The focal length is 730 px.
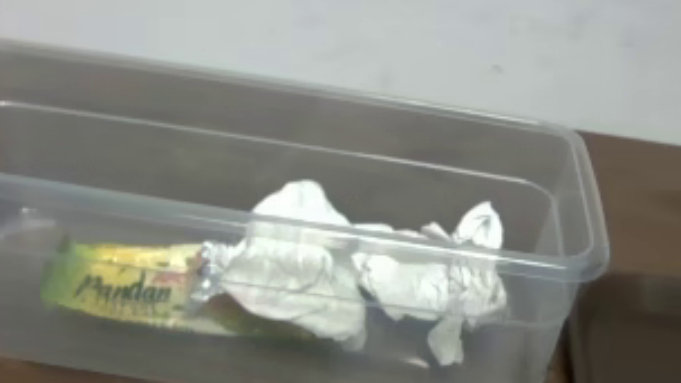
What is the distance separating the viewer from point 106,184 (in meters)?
0.402

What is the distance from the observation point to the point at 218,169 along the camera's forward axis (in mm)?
389

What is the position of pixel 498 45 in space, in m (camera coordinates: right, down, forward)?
(0.129, -0.117, 0.584)

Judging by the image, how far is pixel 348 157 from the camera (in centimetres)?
37.7

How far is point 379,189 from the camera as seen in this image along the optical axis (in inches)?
14.81

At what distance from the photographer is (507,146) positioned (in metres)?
0.363

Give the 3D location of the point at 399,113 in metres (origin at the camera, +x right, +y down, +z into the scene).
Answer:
(0.031, -0.039, 0.368)

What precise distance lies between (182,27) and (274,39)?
0.247 feet

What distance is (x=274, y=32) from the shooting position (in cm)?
61.2

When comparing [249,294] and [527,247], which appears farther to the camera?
[527,247]

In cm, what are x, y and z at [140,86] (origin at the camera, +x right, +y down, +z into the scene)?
(-9.9, -5.3, 38.9)

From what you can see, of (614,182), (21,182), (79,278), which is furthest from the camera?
(614,182)

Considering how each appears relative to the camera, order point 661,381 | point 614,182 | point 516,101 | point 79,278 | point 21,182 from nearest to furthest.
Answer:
point 21,182
point 79,278
point 661,381
point 614,182
point 516,101

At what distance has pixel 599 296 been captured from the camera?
39.4 cm

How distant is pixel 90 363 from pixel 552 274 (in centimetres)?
20.1

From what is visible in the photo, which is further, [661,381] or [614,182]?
[614,182]

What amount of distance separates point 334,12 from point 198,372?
359 millimetres

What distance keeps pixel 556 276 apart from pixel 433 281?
1.86 inches

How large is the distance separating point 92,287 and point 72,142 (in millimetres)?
125

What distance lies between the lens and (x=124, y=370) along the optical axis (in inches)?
12.71

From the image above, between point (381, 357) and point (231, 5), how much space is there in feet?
1.277

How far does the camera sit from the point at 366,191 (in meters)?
0.377
